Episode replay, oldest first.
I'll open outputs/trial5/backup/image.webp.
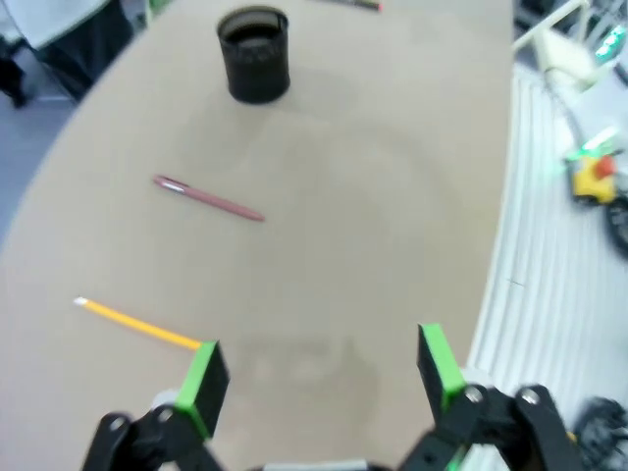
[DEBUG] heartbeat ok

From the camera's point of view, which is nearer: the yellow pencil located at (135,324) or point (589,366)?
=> yellow pencil located at (135,324)
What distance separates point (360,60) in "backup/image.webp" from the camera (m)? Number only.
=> 0.461
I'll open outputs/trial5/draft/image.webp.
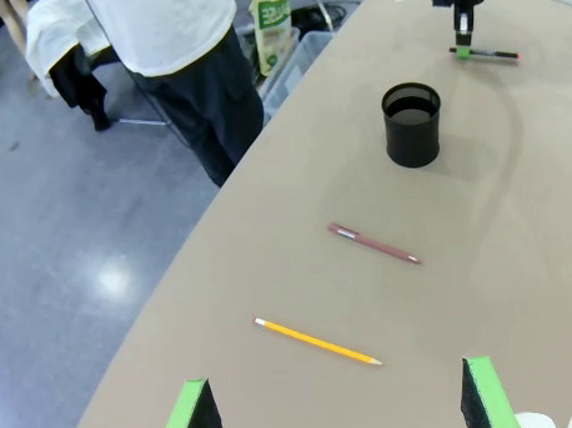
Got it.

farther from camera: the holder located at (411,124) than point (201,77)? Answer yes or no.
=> No.
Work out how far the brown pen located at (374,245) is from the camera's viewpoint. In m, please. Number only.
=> 0.617
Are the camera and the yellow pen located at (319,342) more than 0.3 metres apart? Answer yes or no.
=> Yes.
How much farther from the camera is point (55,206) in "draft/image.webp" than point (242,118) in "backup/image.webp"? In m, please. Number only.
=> 1.843
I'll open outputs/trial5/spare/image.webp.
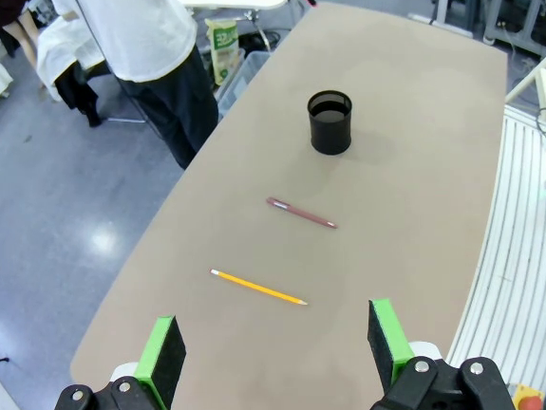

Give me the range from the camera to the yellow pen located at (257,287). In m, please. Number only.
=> 0.575
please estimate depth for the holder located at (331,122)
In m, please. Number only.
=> 0.593
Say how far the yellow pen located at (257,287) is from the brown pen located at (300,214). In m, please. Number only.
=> 0.154
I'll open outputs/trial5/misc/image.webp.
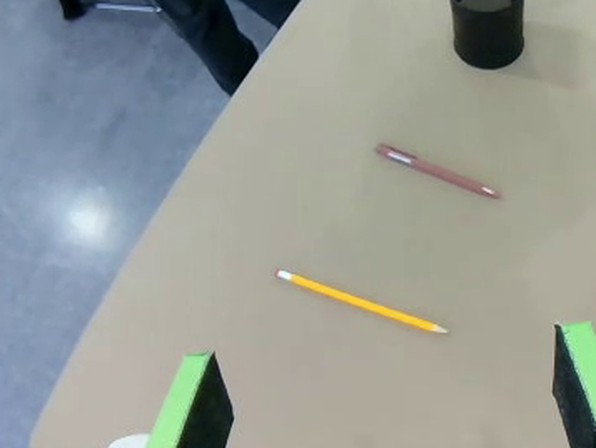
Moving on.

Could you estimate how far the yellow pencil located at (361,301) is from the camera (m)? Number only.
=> 0.584
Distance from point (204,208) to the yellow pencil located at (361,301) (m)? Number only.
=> 0.214
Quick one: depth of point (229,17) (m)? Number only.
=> 1.541
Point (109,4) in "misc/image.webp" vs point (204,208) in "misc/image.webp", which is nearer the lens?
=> point (204,208) in "misc/image.webp"
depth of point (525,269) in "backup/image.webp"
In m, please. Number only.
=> 0.519
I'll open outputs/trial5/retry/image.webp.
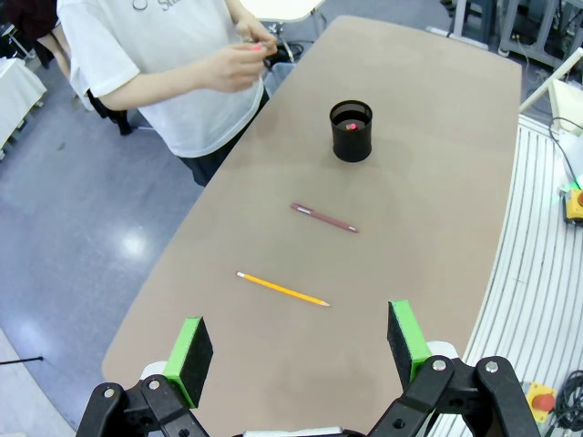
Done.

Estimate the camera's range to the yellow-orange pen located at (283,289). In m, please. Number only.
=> 0.580
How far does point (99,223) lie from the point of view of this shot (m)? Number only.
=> 1.965
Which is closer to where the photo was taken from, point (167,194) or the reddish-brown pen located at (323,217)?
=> reddish-brown pen located at (323,217)
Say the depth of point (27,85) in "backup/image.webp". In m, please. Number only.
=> 1.628
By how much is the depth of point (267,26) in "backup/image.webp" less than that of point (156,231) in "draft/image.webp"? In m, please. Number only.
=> 1.599
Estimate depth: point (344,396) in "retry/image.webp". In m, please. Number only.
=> 0.487
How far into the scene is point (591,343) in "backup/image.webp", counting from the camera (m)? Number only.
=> 0.484
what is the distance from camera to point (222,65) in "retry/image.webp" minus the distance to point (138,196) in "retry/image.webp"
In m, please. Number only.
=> -1.461
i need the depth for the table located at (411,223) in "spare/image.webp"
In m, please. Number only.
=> 0.586
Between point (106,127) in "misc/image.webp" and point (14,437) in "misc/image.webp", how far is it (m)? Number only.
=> 1.105
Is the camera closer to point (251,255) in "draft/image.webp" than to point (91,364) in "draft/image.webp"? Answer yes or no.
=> Yes.
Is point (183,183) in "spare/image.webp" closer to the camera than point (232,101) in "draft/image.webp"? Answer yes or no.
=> Yes.
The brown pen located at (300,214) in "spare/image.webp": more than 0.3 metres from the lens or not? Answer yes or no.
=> Yes.
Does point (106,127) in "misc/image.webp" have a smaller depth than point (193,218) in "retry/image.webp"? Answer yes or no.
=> No.
